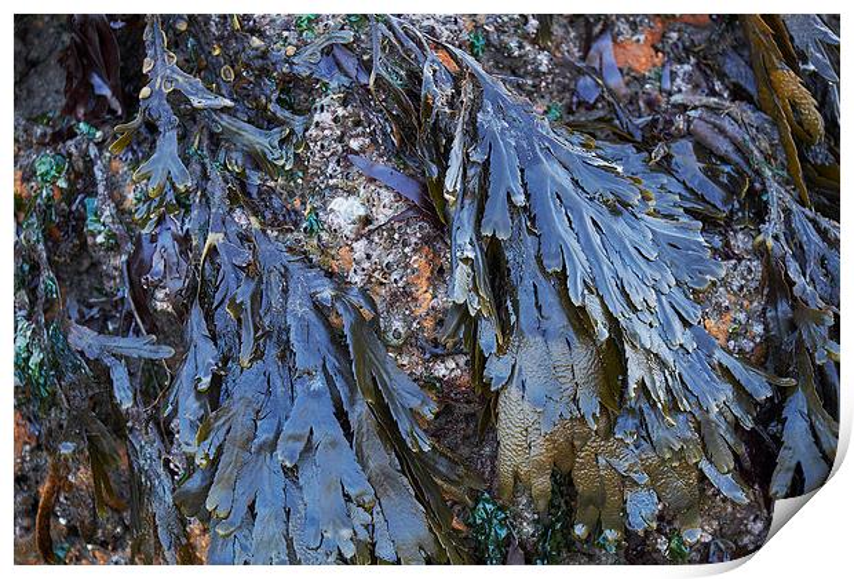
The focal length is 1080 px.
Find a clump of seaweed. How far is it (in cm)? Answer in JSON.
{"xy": [287, 382], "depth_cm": 69.1}
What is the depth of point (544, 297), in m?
0.681
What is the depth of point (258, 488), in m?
0.682
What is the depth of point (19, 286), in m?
0.740
